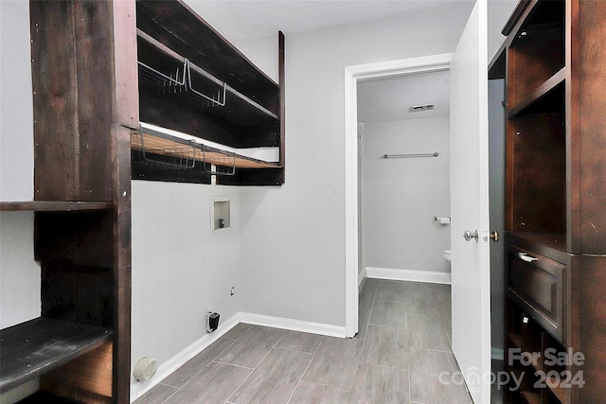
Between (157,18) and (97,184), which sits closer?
(97,184)

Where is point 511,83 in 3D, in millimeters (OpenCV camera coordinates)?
(1023, -580, 1362)

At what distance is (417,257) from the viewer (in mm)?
3877

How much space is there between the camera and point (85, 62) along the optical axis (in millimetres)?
702

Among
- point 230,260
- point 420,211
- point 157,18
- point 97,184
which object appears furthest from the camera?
point 420,211

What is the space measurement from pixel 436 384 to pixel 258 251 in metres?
1.58

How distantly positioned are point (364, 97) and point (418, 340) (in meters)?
2.49

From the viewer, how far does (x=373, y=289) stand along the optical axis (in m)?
3.49

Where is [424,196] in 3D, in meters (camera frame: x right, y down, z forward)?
(1.69, -0.08, 3.87)

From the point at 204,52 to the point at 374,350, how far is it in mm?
2332

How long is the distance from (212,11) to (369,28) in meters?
1.18

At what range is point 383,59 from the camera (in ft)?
6.98

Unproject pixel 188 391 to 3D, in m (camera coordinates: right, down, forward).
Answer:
(-0.66, 1.10, 1.61)

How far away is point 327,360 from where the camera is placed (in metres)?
1.90

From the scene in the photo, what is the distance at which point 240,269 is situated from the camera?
2529mm

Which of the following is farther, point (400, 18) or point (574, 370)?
point (400, 18)

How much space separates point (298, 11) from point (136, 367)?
8.23ft

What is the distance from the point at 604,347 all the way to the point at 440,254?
10.3ft

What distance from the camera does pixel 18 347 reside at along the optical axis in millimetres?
642

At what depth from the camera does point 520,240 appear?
1.25m

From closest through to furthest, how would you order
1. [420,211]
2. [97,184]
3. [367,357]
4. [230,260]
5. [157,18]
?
[97,184]
[157,18]
[367,357]
[230,260]
[420,211]

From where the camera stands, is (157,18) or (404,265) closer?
(157,18)

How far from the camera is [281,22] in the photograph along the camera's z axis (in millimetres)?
2156
